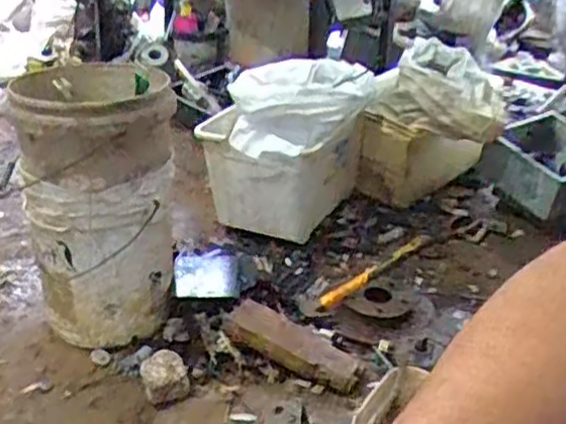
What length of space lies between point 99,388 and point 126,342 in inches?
4.56

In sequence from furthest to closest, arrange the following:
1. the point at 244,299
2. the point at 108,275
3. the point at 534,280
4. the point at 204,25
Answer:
the point at 204,25 > the point at 244,299 > the point at 108,275 > the point at 534,280

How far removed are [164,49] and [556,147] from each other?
124.0cm

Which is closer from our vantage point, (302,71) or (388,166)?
(302,71)

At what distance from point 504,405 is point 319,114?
1.24 metres

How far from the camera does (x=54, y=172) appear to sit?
3.805ft

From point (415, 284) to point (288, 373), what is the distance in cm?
41.4

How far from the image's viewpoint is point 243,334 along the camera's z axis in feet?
4.28

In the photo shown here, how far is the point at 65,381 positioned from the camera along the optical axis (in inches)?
50.02

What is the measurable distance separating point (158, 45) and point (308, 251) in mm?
945

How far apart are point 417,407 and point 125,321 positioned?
3.508 feet

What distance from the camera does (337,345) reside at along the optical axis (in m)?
1.36

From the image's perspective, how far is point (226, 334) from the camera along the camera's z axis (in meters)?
1.32

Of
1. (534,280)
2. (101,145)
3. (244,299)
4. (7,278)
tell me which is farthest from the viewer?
(7,278)

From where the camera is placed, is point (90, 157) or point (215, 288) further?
point (215, 288)

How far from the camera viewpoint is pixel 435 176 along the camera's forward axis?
2.02m

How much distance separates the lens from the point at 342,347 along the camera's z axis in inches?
53.53

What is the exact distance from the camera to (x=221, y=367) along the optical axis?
1305 millimetres

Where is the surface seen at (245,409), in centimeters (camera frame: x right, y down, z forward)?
(-6.6, 34.2, 120.7)

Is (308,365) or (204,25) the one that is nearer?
(308,365)

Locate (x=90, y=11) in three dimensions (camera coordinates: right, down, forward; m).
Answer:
(-0.697, -0.727, 2.499)

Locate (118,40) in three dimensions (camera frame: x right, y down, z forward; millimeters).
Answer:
(-586, -612, 2469)

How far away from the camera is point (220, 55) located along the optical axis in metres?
2.46
